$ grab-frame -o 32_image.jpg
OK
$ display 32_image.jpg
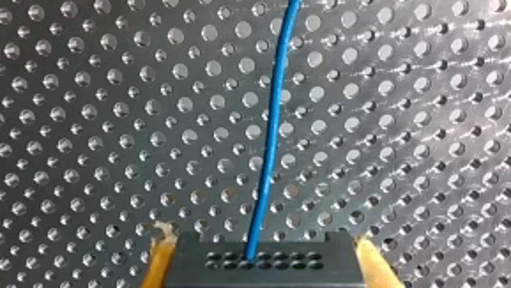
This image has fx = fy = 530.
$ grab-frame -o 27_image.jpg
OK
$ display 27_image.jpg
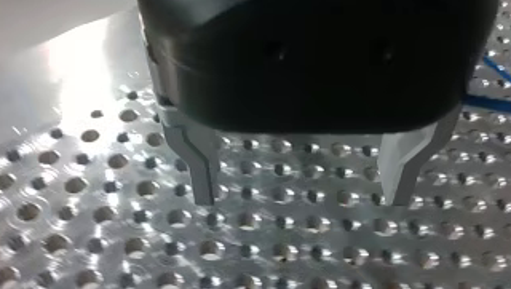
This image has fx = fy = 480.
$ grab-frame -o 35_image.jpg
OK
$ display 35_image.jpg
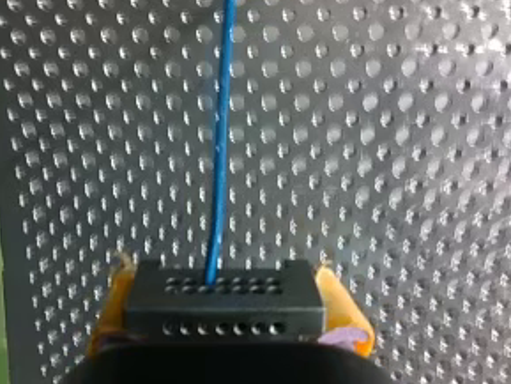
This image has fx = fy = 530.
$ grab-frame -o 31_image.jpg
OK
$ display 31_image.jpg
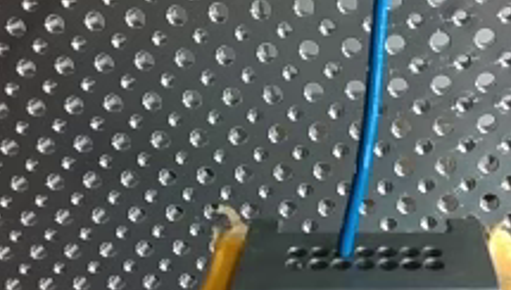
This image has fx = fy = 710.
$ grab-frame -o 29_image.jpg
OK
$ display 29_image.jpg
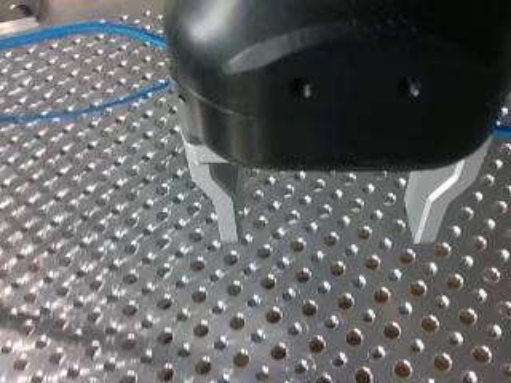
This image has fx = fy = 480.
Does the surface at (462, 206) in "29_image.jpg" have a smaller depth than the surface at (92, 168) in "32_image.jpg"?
Yes.
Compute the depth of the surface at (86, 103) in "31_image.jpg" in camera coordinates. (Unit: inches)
14.4
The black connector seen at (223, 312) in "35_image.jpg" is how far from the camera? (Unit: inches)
4.2
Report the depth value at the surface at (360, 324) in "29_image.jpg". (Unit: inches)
9.9
